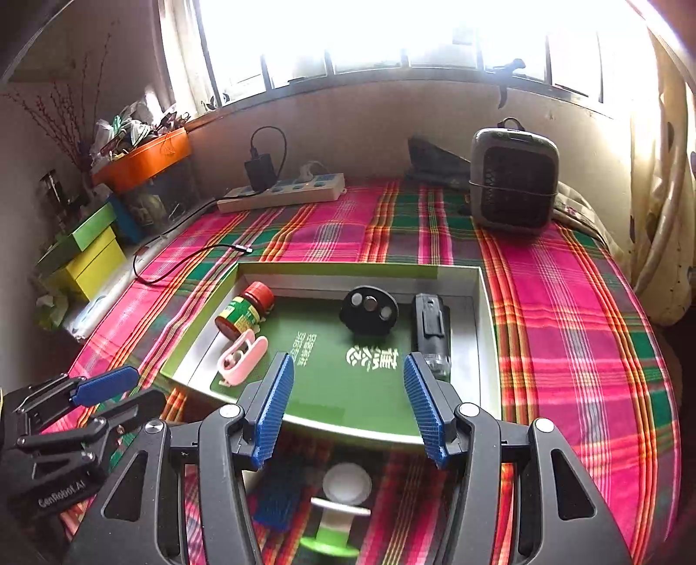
Query: Does the point at [252, 464] lie farther from the camera than the shallow green box located at [305, 270]?
Result: No
Query: Say the depth of the pink hair clip located at [242, 357]. Measure in centimeters. Leave out the unit.
Result: 20.0
Query: Does the red-capped bottle located at [245, 311] sit beyond the 50 cm mark from the camera?
Result: No
Query: Which is the closer of the two, the point at [297, 452] or the grey heater located at [513, 178]?
Result: point at [297, 452]
Query: Report the depth value at the point at [287, 249]. Measure in centimeters. Leave out the unit.
Result: 33.8
Query: Looking at this photo, what's the depth of the point at [293, 138], in centimeters? Leave out the unit.
Result: 47.8
